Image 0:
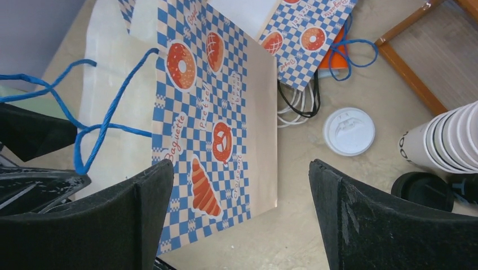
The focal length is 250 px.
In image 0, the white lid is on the right.
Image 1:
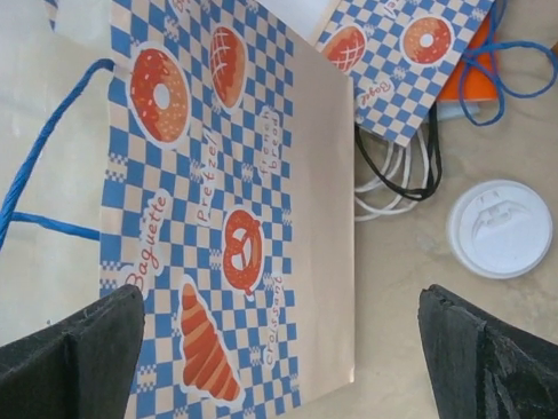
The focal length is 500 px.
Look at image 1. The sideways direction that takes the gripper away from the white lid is left.
